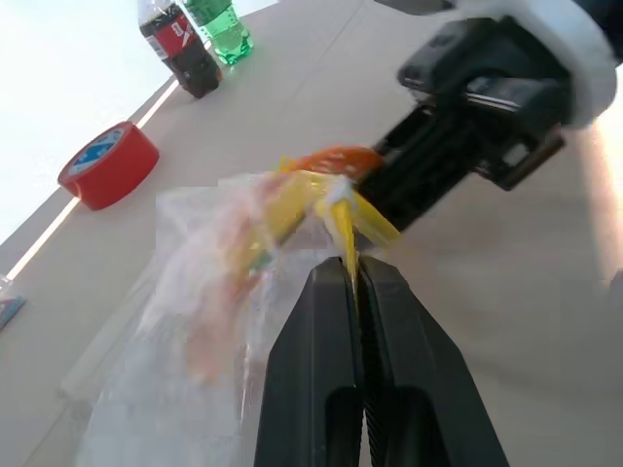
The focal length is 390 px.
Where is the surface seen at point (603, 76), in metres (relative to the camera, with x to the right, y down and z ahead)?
(0.085, -0.047, 0.110)

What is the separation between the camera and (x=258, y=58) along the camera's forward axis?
1.776 feet

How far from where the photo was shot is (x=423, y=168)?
0.482 feet

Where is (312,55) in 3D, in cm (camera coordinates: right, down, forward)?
(0.1, -21.6, 45.4)

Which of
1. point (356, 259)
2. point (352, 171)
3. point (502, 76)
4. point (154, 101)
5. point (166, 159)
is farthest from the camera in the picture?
point (154, 101)

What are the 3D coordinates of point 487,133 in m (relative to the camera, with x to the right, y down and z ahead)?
(0.062, -0.036, 0.134)

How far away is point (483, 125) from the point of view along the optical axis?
133 millimetres

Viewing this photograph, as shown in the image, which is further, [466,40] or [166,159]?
[166,159]

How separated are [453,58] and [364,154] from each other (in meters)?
0.046

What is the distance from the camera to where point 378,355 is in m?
0.065

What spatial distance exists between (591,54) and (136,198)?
1.354 ft

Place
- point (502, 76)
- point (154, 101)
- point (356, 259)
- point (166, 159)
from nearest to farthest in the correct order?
1. point (356, 259)
2. point (502, 76)
3. point (166, 159)
4. point (154, 101)

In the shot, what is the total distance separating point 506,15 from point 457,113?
32 millimetres

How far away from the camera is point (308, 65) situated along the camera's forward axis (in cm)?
44.0

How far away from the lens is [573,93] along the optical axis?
0.117m

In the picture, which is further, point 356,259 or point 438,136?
point 438,136

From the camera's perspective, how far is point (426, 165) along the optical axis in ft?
0.480

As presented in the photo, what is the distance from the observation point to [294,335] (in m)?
0.068

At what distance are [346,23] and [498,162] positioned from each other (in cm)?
41.7

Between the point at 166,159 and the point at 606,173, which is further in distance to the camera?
the point at 166,159

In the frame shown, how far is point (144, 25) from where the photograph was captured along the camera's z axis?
466 mm

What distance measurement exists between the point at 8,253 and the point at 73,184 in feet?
0.559

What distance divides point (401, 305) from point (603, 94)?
99 mm
